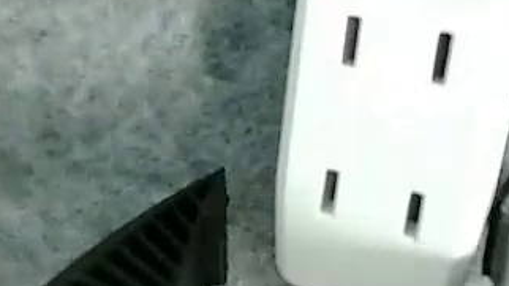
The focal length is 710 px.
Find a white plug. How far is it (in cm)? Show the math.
Position in the image: (408, 52)
Opposite edges: (282, 133), (499, 167)
Size in the image = √((499 - 282)² + (167 - 133)²) = 220 px
Actual size ≈ 2.9 cm
Depth = focal length · actual size / size in the image = 710 · 2.9 / 220 = 9.4 cm
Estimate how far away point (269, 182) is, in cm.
12.5
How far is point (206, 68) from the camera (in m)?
0.118
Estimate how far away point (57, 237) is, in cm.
13.2
